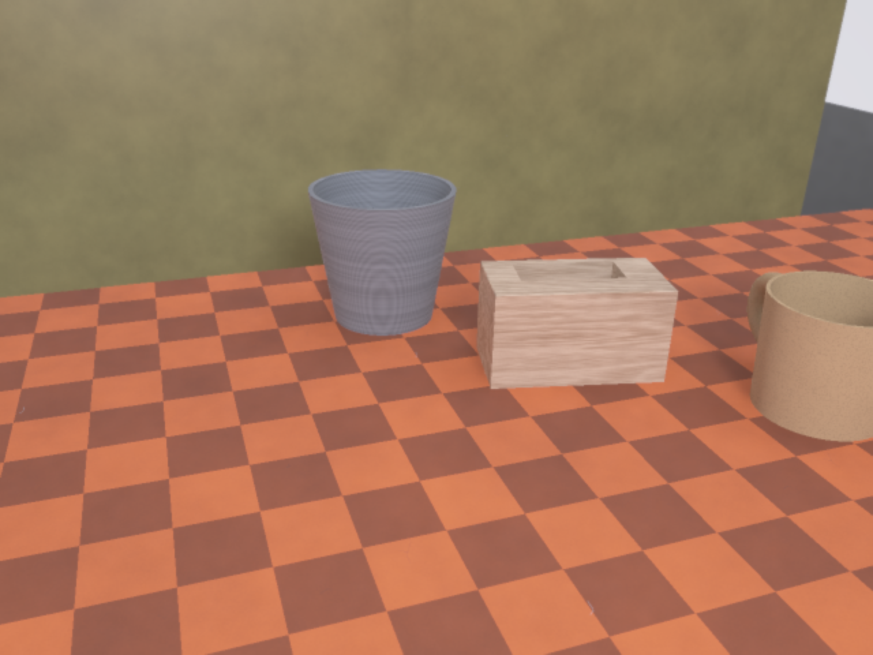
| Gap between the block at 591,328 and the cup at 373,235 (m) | 0.033 |
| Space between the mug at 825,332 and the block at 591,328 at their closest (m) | 0.042 |
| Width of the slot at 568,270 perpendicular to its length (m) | 0.025 |
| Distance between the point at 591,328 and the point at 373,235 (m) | 0.132 |
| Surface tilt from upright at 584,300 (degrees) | 2 |
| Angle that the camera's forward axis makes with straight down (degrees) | 65 |
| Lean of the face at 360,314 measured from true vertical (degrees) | 9 |
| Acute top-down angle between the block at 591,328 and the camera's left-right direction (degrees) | 6 |
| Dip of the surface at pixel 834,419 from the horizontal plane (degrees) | 87 |
